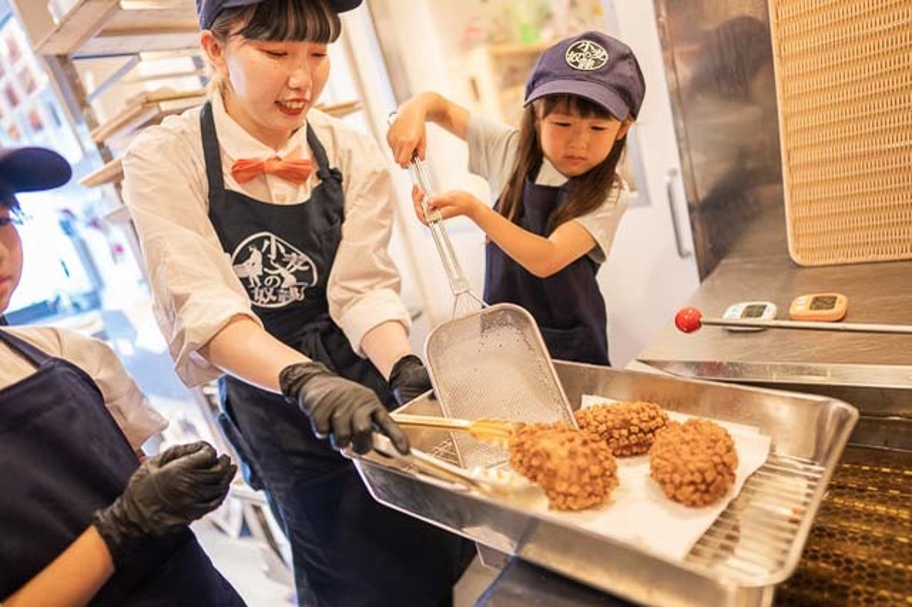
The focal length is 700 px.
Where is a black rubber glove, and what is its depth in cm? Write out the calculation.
Pixel: (164, 497)
Edges: (104, 540), (225, 455)
Size in the image = sqrt((225 - 104)^2 + (540 - 455)^2) = 148 px
Physical size ≈ 16.3 cm
Distance from the camera = focal length * physical size / size in the image = 700 * 16.3 / 148 = 77.1 cm
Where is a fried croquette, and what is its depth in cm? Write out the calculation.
Pixel: (565, 465)
Edges: (512, 436), (612, 490)
Size in the image = sqrt((612 - 512)^2 + (490 - 436)^2) = 114 px
Physical size ≈ 10.7 cm
Distance from the camera = focal length * physical size / size in the image = 700 * 10.7 / 114 = 65.7 cm
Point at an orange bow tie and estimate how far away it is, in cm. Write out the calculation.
Pixel: (272, 168)
Edges: (231, 170), (309, 167)
Size in the image = sqrt((309 - 231)^2 + (170 - 167)^2) = 78 px
Physical size ≈ 10.9 cm
Distance from the camera = focal length * physical size / size in the image = 700 * 10.9 / 78 = 97.8 cm
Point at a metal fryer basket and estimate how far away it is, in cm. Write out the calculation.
Pixel: (493, 375)
Edges: (470, 314), (506, 458)
Size in the image = sqrt((506 - 470)^2 + (458 - 314)^2) = 148 px
Physical size ≈ 17.3 cm
Distance from the camera = focal length * physical size / size in the image = 700 * 17.3 / 148 = 81.8 cm
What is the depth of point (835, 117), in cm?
101.9
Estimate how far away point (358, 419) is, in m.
0.67
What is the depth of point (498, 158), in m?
1.24
